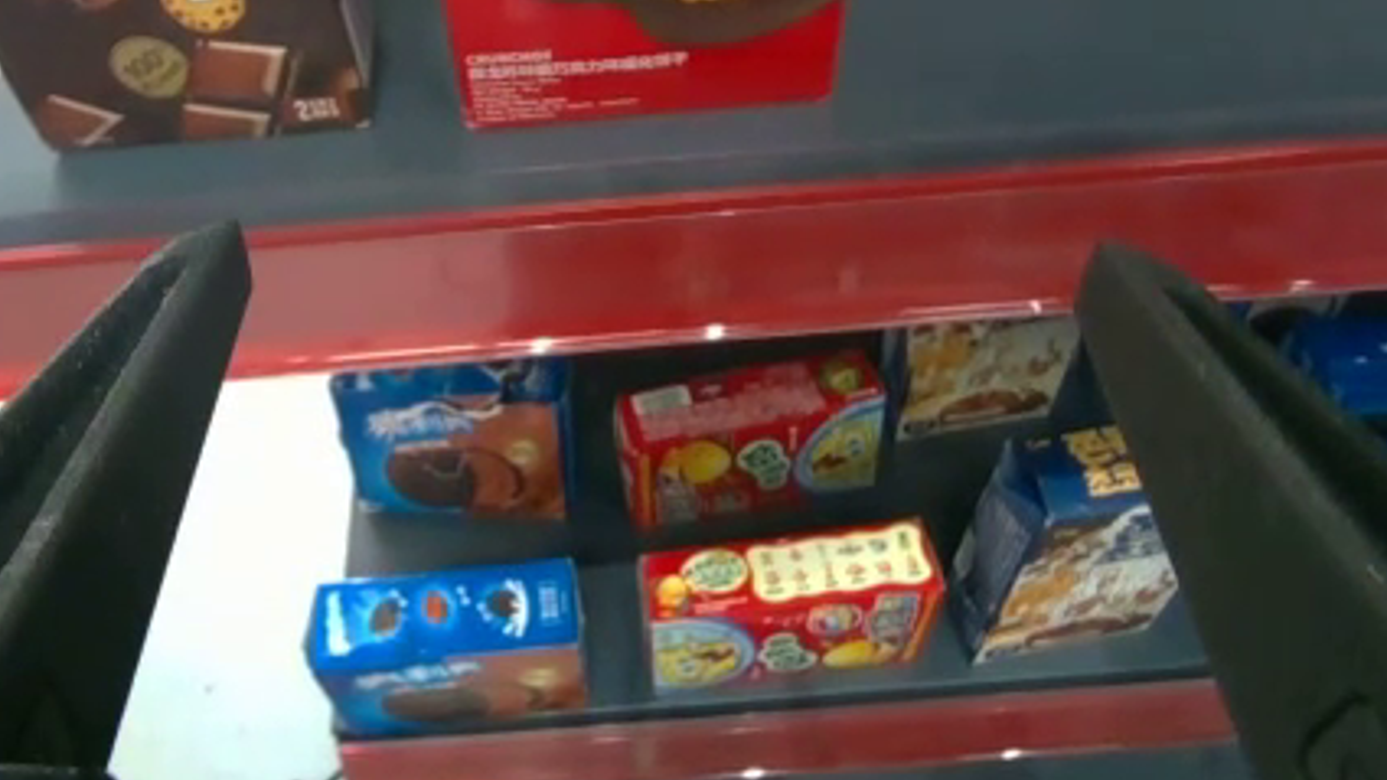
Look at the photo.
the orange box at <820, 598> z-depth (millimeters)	522
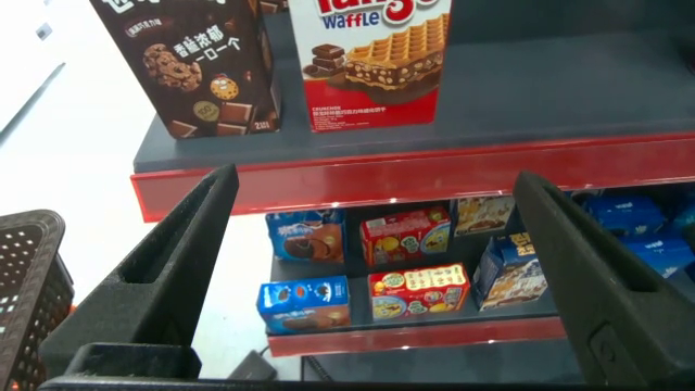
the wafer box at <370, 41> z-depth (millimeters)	223
